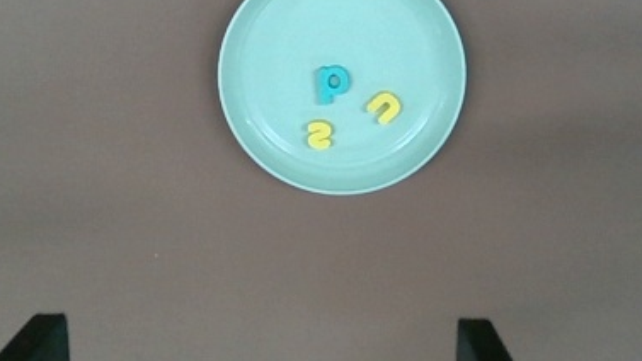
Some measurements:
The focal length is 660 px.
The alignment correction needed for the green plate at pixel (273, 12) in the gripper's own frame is 1.7 cm left and 8.1 cm up.
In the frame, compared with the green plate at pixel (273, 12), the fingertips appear lower.
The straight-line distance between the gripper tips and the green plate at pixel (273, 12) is 39.1 cm.
